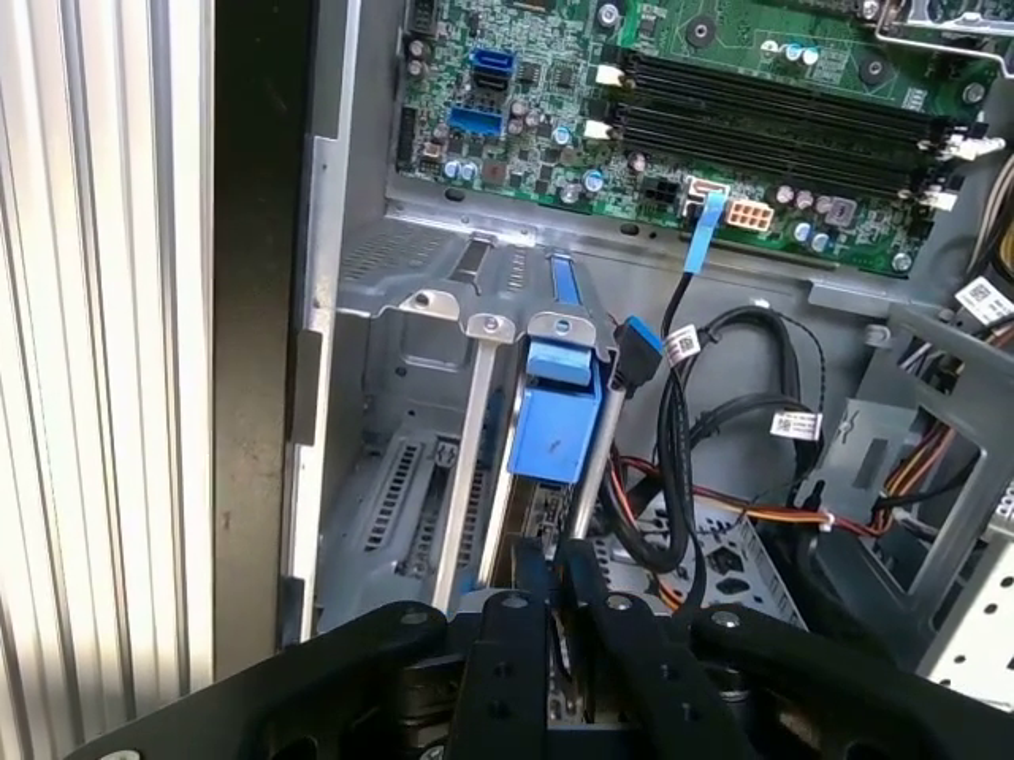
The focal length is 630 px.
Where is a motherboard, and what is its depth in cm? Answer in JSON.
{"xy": [618, 110], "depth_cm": 26.6}
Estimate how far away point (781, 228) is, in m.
0.288
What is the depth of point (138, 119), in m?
0.300
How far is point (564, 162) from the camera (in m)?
0.281
